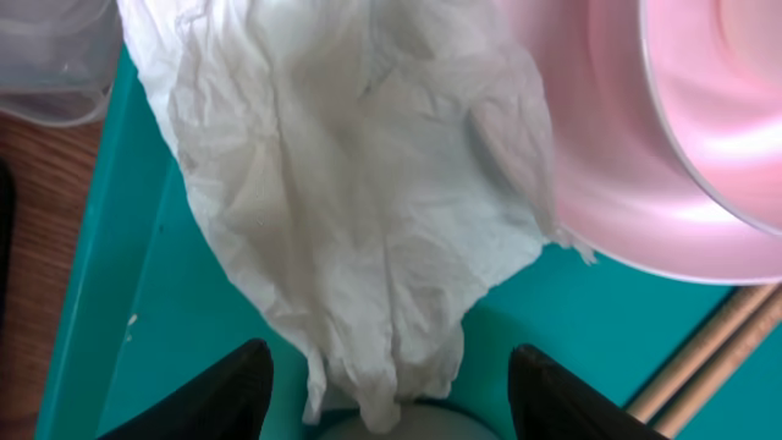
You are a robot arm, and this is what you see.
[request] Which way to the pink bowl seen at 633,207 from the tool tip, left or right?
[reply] right
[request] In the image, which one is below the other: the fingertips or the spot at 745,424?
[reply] the spot at 745,424
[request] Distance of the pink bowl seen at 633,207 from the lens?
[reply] 0.128 m
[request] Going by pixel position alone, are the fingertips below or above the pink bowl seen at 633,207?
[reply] below
